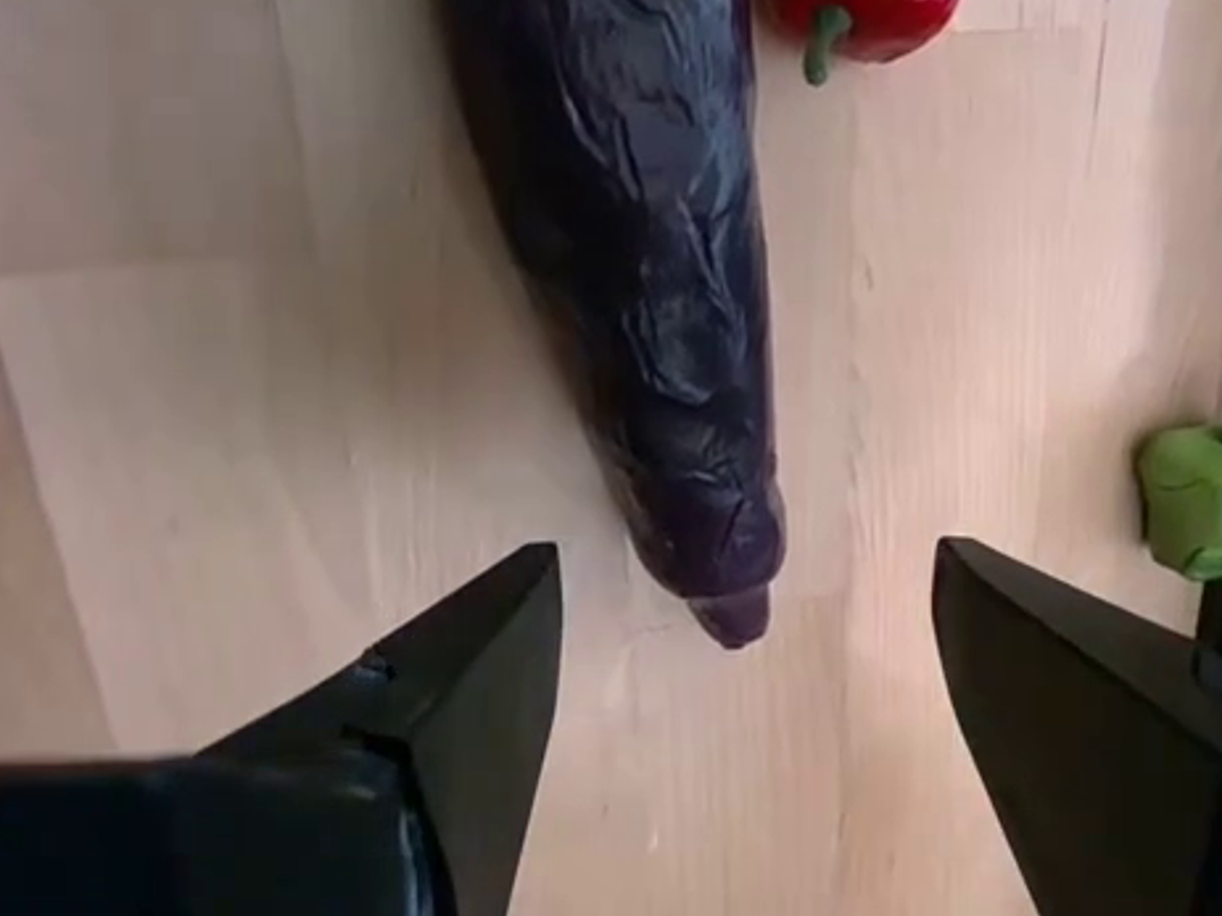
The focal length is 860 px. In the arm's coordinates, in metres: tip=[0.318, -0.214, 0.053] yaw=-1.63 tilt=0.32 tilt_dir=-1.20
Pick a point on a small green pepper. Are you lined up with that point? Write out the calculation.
Small green pepper: pixel (1220, 492)
Where the gripper would land: (661, 516)
Offset right in the image ≈ 0.122 m
Offset up in the image ≈ -0.006 m, after correcting for the viewing angle (in raw pixels, the point is above the landing spot)
Image right, in the arm's axes = (cos(yaw), sin(yaw)) = (cos(-1.63), sin(-1.63)) = (-0.059, -0.998)
Image up, in the arm's axes = (-sin(yaw), cos(yaw)) = (0.998, -0.059)
Move = offset right · image right + offset up · image up = 0.122 · (-0.059, -0.998) + (-0.006) · (0.998, -0.059) = (-0.013, -0.121) m
Target = tip + move = (0.318, -0.214) + (-0.013, -0.121) = (0.305, -0.335) m
Length of the move = √((-0.013)² + (-0.121)²) = 0.122 m
Lined up (within 0.02 m)? 0.122 ≥ 0.02, so no
